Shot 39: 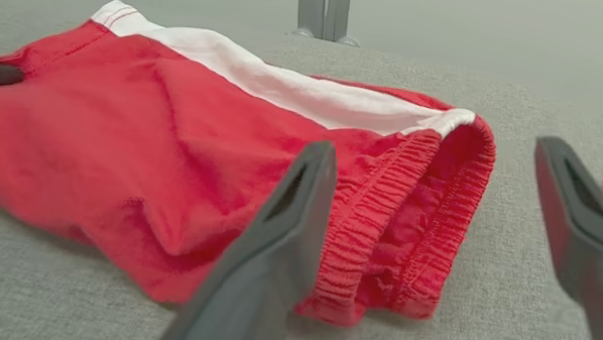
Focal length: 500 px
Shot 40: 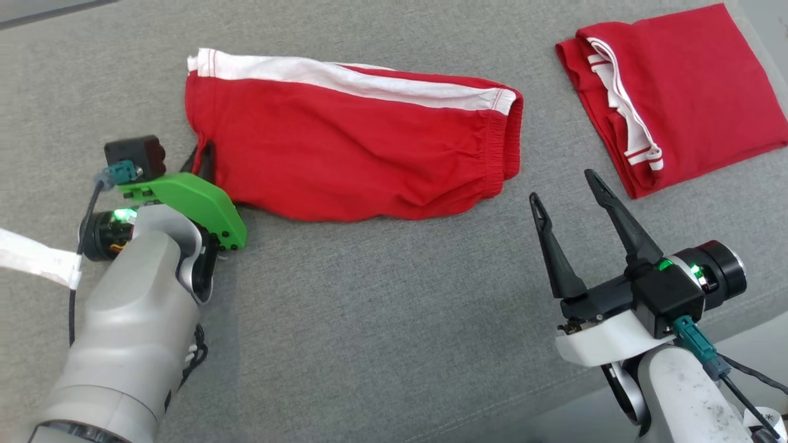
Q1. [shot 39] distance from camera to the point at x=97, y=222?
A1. 22.9 cm

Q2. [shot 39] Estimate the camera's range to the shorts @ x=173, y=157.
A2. 25.8 cm

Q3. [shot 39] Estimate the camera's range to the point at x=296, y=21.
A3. 74.7 cm

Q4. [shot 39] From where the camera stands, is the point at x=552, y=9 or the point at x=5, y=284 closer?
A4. the point at x=5, y=284

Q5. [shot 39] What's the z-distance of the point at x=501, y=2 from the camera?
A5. 63.2 cm

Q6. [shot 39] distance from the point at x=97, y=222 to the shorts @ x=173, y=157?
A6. 4.6 cm

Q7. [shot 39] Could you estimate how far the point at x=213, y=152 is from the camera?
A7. 24.0 cm

